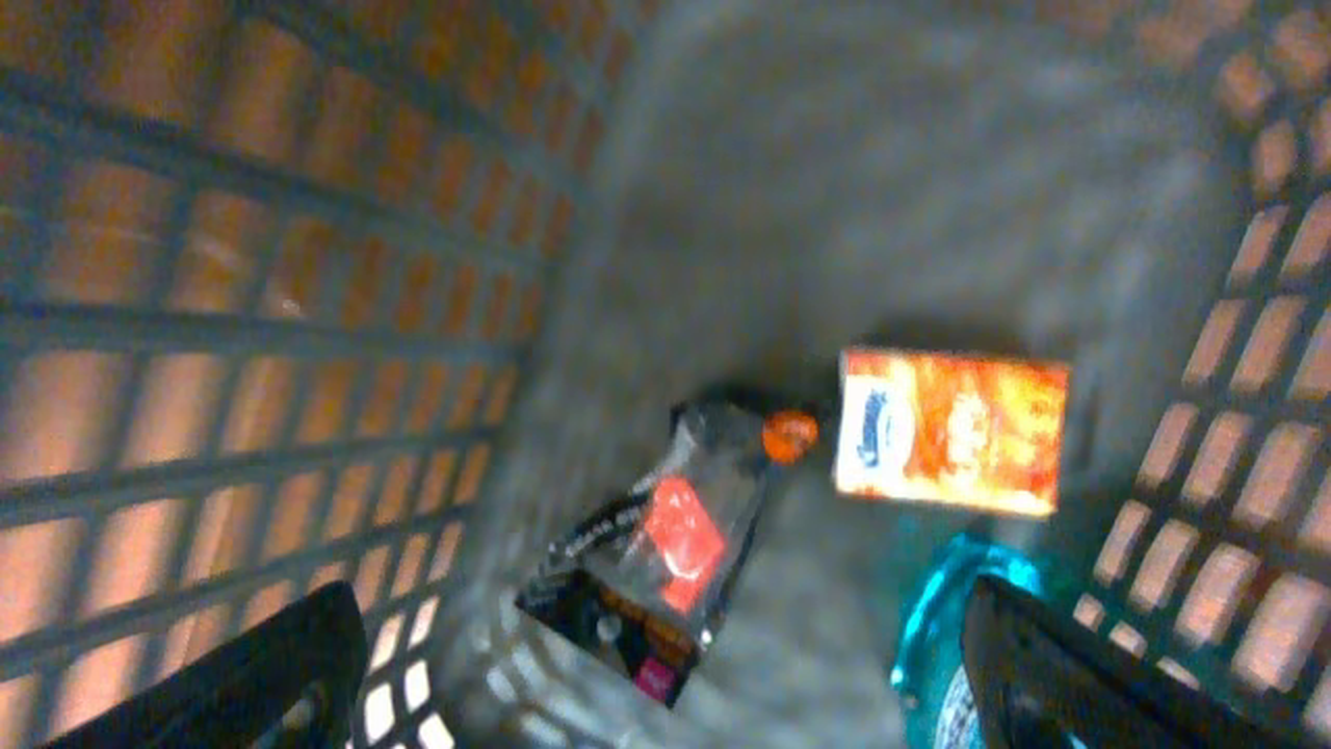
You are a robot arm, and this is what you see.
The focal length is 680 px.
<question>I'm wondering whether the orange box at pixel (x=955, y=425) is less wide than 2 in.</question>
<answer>no</answer>
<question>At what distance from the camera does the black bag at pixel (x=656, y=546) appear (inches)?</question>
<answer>~10.2 in</answer>
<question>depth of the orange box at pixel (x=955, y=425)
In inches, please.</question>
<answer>~9.2 in</answer>
